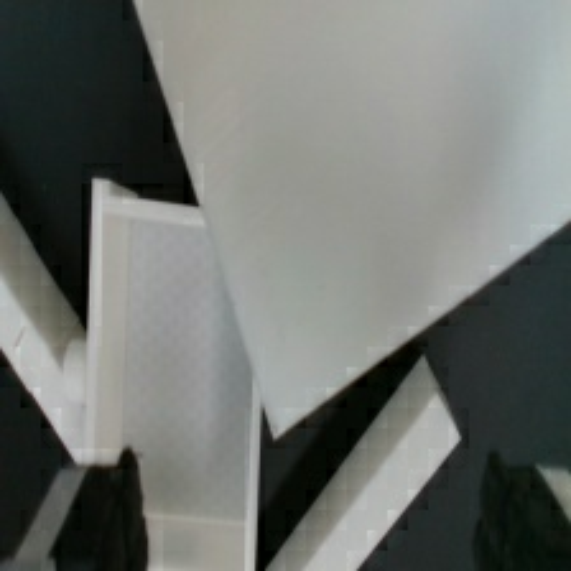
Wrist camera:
Out of the spot at pixel x=375, y=472 and the spot at pixel x=3, y=485, the one further from the camera is the spot at pixel x=3, y=485.
The z-distance from the camera to the tray at x=166, y=358 is 23.3 centimeters.
Of the spot at pixel x=195, y=263 and the spot at pixel x=396, y=220, the camera is closer to the spot at pixel x=396, y=220.
When the spot at pixel x=414, y=483 and the spot at pixel x=411, y=511 are compared by distance to the camera, the closer is the spot at pixel x=414, y=483.
